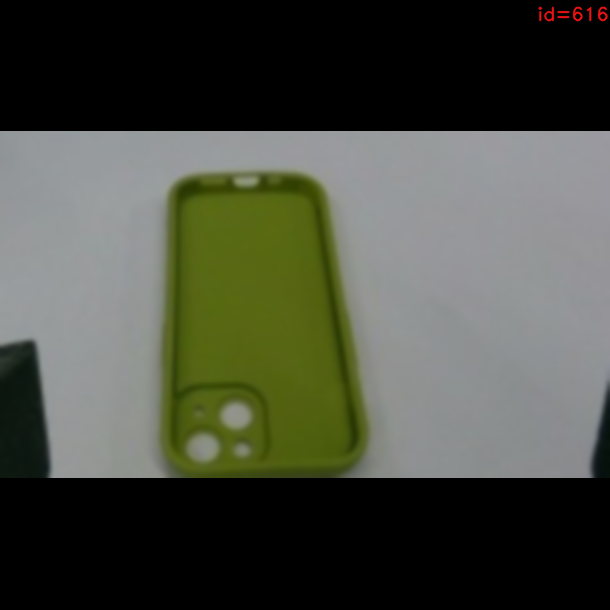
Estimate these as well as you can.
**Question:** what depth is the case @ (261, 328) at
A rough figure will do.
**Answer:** roughly 257 mm

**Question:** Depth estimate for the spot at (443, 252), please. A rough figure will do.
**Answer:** roughly 296 mm

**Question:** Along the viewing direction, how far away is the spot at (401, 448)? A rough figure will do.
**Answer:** roughly 232 mm

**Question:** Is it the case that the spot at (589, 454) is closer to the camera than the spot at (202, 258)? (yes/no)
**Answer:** yes

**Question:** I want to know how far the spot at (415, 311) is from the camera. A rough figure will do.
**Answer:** roughly 272 mm

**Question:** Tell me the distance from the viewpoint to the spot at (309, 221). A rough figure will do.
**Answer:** roughly 298 mm

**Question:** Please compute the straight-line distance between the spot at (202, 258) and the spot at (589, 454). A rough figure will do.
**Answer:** roughly 179 mm

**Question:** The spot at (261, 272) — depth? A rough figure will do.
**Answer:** roughly 277 mm

